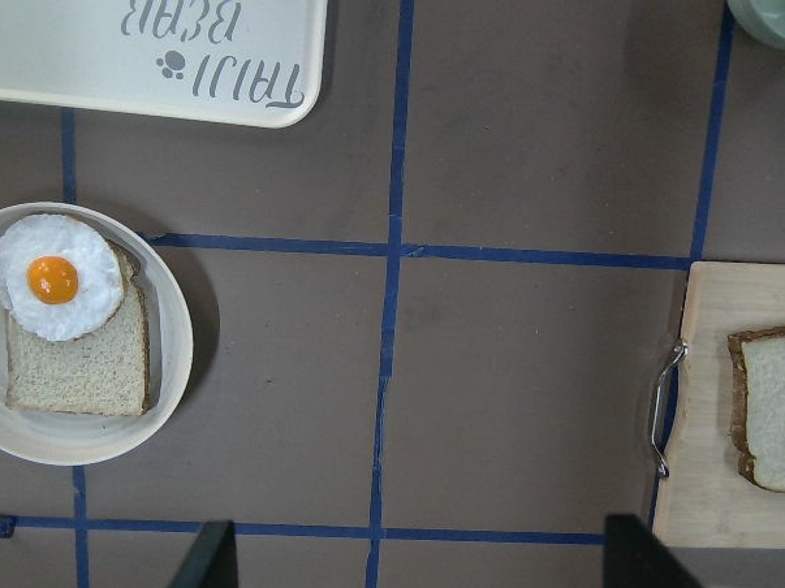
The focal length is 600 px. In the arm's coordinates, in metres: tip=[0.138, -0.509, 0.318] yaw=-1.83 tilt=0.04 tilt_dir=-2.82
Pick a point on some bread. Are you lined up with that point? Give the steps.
Bread: pixel (757, 351)
Where the gripper would land: (378, 334)
Error right in the image ≈ 0.291 m
Error up in the image ≈ -0.016 m
Image right, in the arm's axes = (cos(yaw), sin(yaw)) = (cos(-1.83), sin(-1.83)) = (-0.256, -0.967)
Image up, in the arm's axes = (-sin(yaw), cos(yaw)) = (0.967, -0.256)
Move = error right * image right + error up * image up = 0.291 * (-0.256, -0.967) + (-0.016) * (0.967, -0.256) = (-0.090, -0.277) m
Target = tip + move = (0.138, -0.509) + (-0.090, -0.277) = (0.048, -0.786) m
Length of the move = sqrt((-0.090)^2 + (-0.277)^2) = 0.291 m
Lined up (within 0.02 m)? 0.291 >= 0.02, so no
